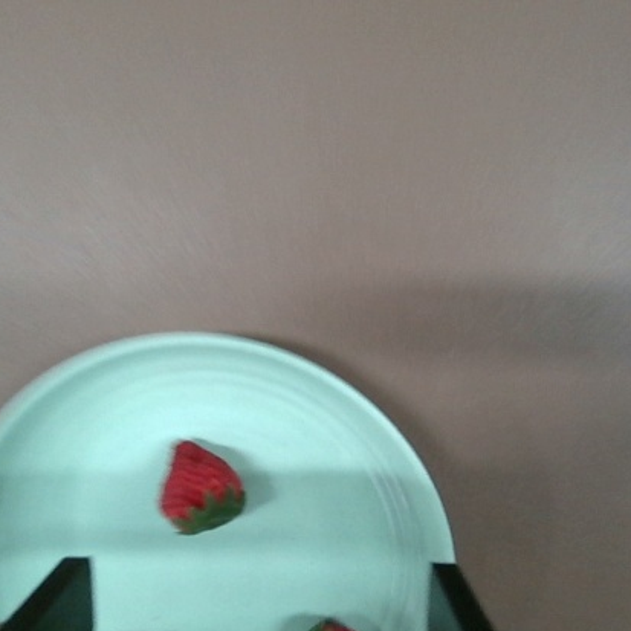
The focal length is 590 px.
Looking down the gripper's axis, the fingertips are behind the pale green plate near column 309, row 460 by 8 centimeters.
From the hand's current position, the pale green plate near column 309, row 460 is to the right.
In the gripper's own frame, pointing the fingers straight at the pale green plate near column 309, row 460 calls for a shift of 1 centimeter to the right and 2 centimeters up.
